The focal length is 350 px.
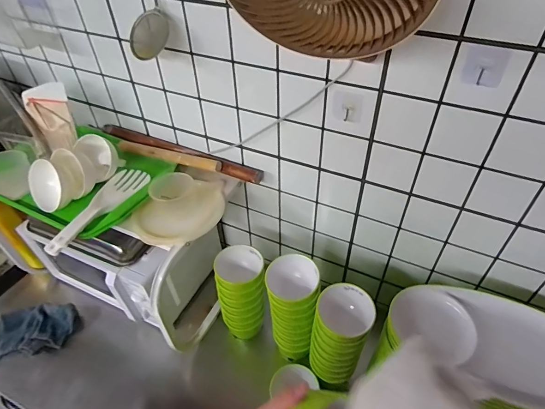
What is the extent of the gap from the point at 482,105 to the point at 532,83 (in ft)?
0.228

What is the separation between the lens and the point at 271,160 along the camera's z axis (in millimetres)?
844

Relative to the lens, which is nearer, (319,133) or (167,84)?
(319,133)

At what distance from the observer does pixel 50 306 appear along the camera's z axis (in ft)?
3.321

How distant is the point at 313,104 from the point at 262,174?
0.233 m

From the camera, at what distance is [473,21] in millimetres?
483

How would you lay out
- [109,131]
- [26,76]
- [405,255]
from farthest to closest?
[26,76], [109,131], [405,255]

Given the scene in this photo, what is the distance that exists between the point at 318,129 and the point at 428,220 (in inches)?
12.31

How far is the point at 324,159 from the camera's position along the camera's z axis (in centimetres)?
76.1

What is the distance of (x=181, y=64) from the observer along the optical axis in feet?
2.562

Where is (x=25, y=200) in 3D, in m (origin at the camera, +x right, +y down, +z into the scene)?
(-0.592, -0.010, 0.871)

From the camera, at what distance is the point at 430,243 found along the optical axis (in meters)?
0.772

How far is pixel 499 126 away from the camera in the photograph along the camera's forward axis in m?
0.554

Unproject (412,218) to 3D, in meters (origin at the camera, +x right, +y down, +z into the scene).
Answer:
(0.310, 0.030, 0.750)

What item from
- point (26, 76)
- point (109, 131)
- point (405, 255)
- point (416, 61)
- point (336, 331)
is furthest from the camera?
point (26, 76)

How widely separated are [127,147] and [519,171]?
2.950ft

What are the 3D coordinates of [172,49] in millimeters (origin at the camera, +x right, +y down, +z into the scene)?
(-203, -316, 721)

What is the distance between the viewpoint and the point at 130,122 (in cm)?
103.0

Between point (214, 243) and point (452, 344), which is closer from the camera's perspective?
point (452, 344)

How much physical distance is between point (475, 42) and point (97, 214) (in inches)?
30.28

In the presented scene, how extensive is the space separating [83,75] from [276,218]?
0.662m

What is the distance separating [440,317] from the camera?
0.628 m

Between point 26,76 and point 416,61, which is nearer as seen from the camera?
point 416,61
